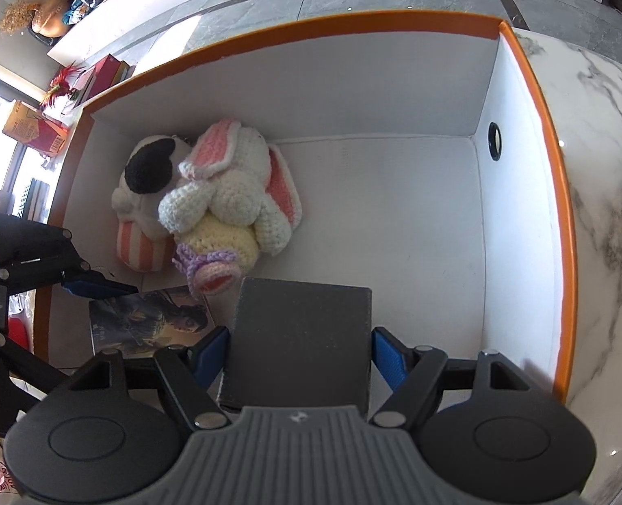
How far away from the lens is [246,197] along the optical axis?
16.4 centimetres

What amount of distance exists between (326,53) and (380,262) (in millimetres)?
129

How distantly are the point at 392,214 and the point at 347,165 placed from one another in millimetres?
49

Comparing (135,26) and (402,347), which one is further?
(135,26)

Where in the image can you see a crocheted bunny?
(233, 198)

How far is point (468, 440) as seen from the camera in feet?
0.143

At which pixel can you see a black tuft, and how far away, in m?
(148, 178), 0.166 m

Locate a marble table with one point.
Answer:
(599, 149)

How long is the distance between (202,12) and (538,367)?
61.72 inches

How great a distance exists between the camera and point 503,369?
0.072 meters

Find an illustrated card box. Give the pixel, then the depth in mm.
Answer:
[144, 320], 167 mm

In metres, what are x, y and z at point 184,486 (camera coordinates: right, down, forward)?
(-0.019, 0.035, 0.033)

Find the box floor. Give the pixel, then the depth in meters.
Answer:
(388, 210), 0.197 meters

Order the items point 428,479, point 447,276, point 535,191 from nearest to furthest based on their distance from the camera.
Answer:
point 428,479 → point 535,191 → point 447,276

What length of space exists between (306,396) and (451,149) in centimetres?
18.3

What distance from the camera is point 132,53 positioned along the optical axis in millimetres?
1117

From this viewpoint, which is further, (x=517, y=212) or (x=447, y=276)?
(x=447, y=276)

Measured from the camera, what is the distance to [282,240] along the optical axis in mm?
186

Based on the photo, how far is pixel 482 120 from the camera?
0.522 feet

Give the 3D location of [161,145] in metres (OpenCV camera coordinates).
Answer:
(-0.096, -0.070, 0.172)

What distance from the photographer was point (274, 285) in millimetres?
142

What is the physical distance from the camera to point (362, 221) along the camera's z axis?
201 millimetres

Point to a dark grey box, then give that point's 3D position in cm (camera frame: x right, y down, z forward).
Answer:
(302,336), at (-0.3, 3.6, 12.8)
